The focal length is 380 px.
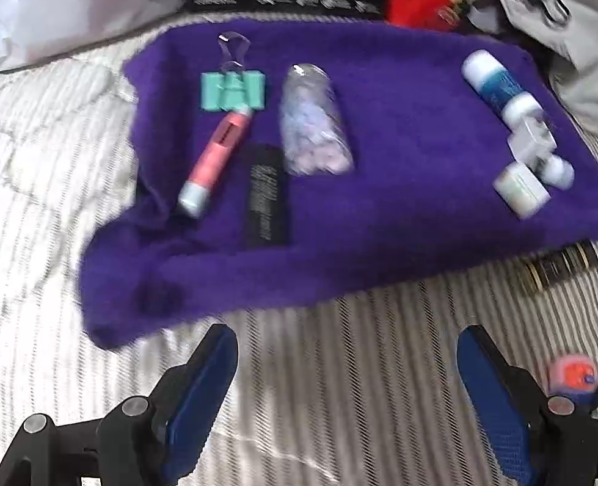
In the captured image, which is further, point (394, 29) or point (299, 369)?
point (394, 29)

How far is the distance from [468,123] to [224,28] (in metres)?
0.21

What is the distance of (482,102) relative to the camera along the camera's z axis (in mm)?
292

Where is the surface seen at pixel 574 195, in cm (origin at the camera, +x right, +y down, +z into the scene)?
(22.2, -3.8, 24.3)

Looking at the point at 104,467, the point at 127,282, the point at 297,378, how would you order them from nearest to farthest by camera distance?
the point at 104,467 → the point at 127,282 → the point at 297,378

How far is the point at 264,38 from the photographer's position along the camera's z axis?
26.8 centimetres

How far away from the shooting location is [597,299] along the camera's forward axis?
8.33 inches

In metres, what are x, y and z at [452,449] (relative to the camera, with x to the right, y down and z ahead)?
(0.075, 0.108, 0.161)

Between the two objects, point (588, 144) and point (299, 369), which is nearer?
point (299, 369)

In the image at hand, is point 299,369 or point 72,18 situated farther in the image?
point 72,18

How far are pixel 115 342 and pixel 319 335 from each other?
10.5 cm

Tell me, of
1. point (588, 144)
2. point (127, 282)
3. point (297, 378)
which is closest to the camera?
point (127, 282)

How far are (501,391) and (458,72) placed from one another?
319 mm

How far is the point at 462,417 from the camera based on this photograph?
0.556 ft

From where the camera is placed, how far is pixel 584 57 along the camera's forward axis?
0.816 feet

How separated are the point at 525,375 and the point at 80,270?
16.3 cm

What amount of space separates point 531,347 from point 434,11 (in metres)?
0.33

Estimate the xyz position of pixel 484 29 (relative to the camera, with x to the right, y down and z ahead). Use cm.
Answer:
(20.1, -24.0, 33.2)

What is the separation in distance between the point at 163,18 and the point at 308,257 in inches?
12.42

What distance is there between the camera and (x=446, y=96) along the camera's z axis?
0.29 meters

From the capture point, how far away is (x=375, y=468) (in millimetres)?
156

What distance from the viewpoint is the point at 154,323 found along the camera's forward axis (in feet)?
0.57

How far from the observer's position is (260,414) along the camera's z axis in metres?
0.17
